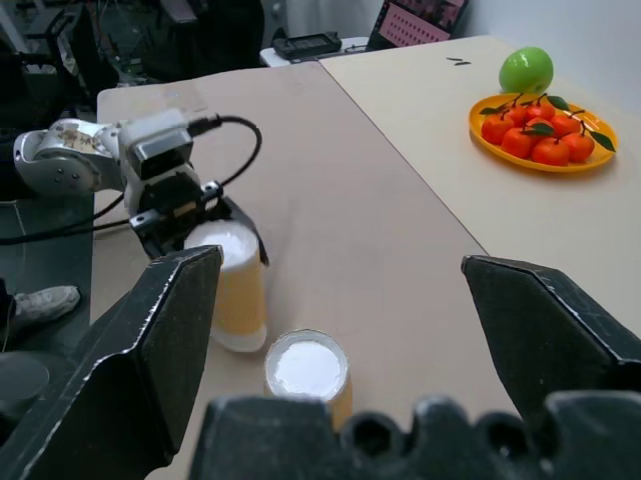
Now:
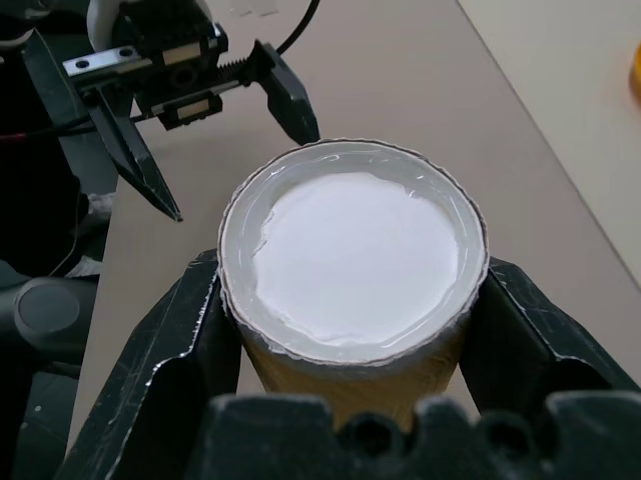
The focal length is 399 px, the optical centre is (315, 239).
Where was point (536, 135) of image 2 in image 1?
[415, 173]
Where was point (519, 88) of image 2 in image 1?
[398, 144]
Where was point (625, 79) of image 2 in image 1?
[466, 132]
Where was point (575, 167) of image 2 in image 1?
[445, 190]
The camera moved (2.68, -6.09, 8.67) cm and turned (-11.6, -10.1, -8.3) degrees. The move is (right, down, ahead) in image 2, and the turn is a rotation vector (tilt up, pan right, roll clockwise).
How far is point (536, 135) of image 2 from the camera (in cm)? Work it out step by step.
In image 1: (415, 173)
Lens distortion: small
Corrected for the turn = (415, 173) rotated by (11.6, 10.1, 8.3) degrees = (518, 101)
Disparity in y = 101 - 135 = -34 px
Pixels from centre = 101 - 239 = -138 px
Depth = (focal length * move down - pixels from centre * move ahead) / disparity = (399 * (-6.09) - (-138) * 8.67) / (-34) = (-2429.91 - (-1196.46)) / (-34) = -1233.45 / (-34) = 36.3 cm
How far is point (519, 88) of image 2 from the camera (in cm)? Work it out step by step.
In image 1: (398, 144)
Lens distortion: small
Corrected for the turn = (398, 144) rotated by (11.6, 10.1, 8.3) degrees = (506, 65)
Disparity in y = 65 - 88 = -23 px
Pixels from centre = 65 - 239 = -174 px
Depth = (focal length * move down - pixels from centre * move ahead) / disparity = (399 * (-6.09) - (-174) * 8.67) / (-23) = (-2429.91 - (-1508.58)) / (-23) = -921.33 / (-23) = 40.1 cm
